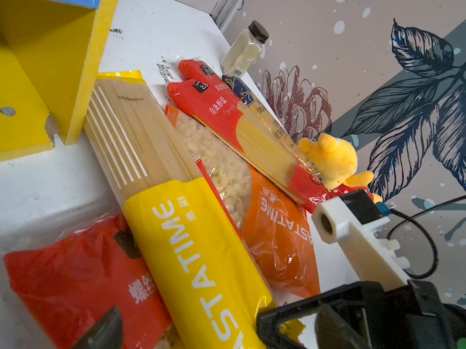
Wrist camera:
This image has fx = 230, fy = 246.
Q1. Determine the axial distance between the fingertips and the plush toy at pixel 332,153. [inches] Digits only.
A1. 14.5

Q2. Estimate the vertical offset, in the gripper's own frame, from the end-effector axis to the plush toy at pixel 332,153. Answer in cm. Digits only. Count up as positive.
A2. -6.7

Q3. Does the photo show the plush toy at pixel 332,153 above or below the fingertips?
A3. above

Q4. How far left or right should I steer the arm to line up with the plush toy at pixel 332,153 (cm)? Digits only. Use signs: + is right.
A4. +22.6

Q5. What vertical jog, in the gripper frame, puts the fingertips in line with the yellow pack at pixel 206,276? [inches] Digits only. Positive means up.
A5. -1.7

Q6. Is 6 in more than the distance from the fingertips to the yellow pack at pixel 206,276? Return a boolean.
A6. true

